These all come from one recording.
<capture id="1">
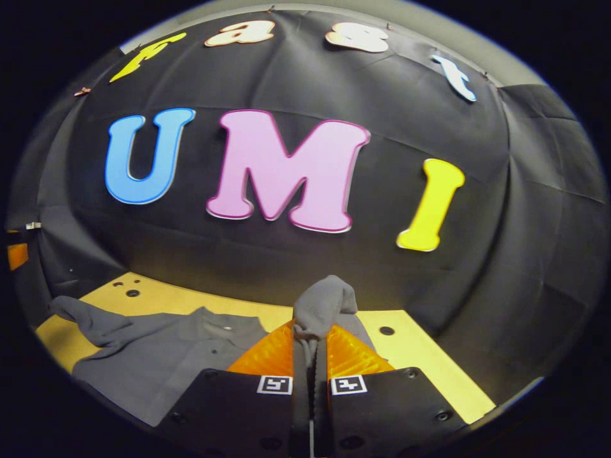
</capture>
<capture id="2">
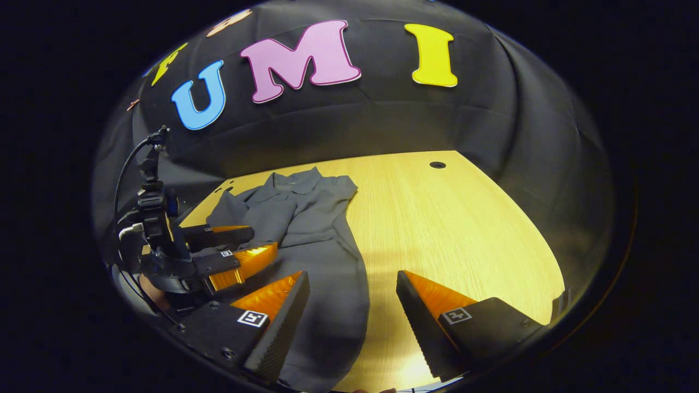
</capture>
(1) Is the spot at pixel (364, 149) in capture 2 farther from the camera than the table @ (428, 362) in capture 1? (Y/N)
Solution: Y
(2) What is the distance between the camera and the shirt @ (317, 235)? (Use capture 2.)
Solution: 308 mm
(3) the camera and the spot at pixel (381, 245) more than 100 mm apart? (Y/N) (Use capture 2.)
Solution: Y
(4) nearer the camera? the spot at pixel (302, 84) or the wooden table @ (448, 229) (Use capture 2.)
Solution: the wooden table @ (448, 229)
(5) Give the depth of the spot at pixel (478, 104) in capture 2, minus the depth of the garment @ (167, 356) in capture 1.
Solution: 121 mm
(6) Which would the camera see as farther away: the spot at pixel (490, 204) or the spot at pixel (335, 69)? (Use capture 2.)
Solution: the spot at pixel (335, 69)
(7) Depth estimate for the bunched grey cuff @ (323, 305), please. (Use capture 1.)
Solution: 132 mm
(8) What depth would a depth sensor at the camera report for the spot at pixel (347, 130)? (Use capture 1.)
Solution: 424 mm
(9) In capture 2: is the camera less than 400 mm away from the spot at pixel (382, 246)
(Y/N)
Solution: Y
